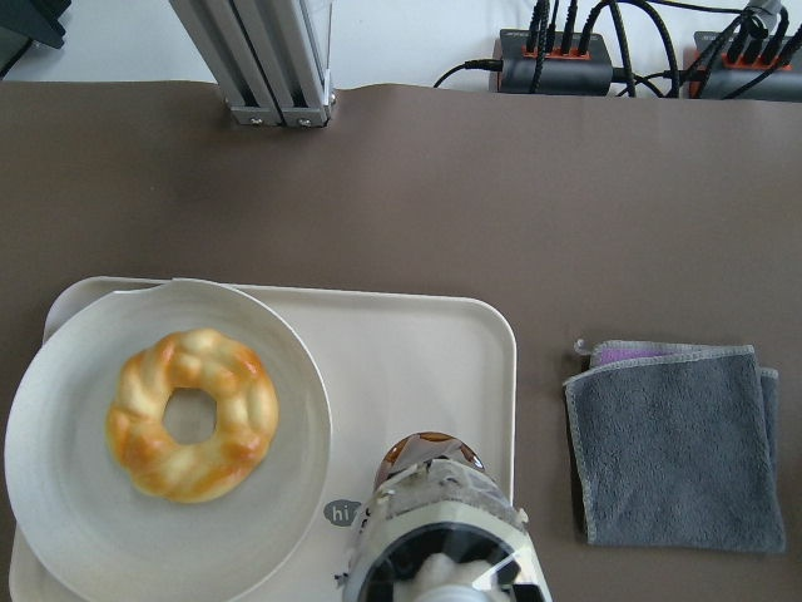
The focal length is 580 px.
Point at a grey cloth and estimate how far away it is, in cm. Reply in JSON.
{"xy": [672, 420], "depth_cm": 37.0}
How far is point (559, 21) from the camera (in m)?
0.49
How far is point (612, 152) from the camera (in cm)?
40.5
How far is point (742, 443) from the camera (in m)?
0.37
